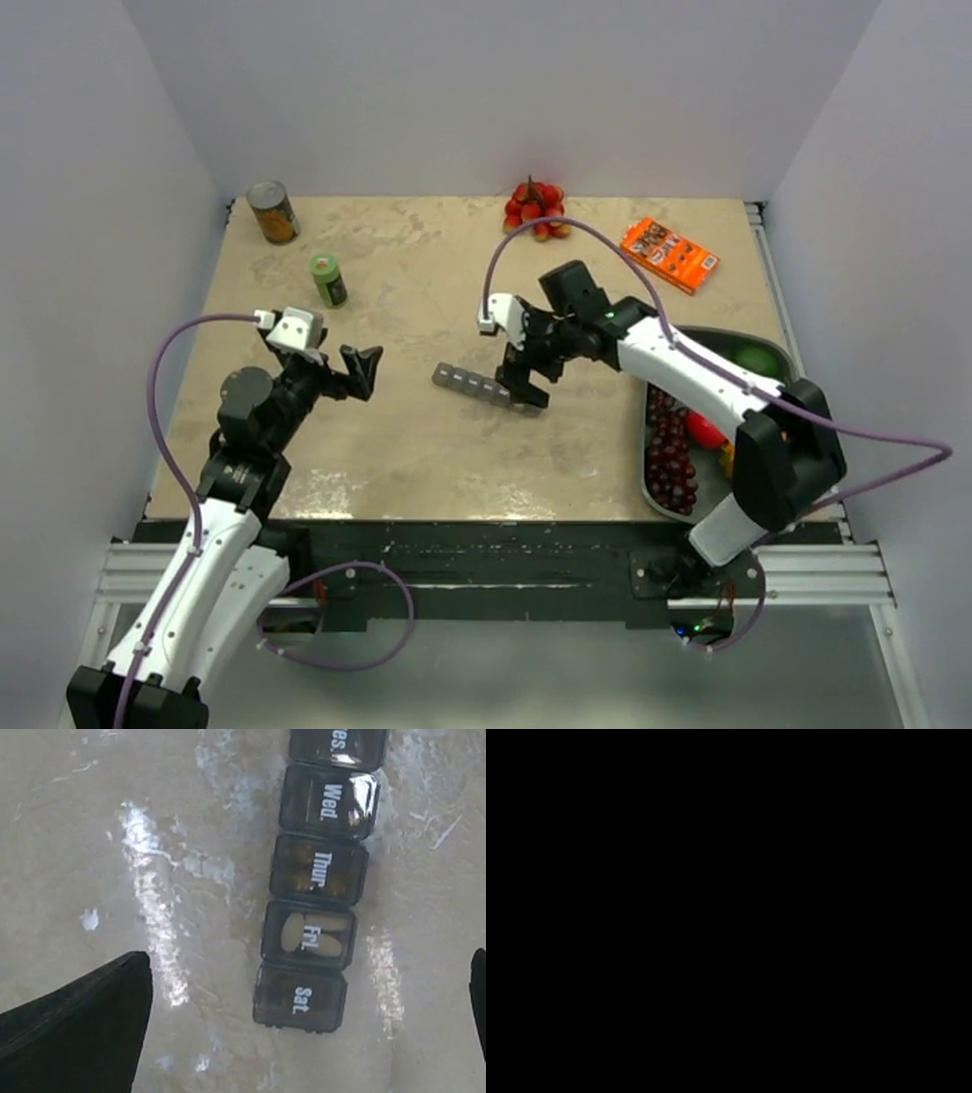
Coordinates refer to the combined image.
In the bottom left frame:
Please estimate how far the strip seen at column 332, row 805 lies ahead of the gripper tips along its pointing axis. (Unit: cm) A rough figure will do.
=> 9 cm
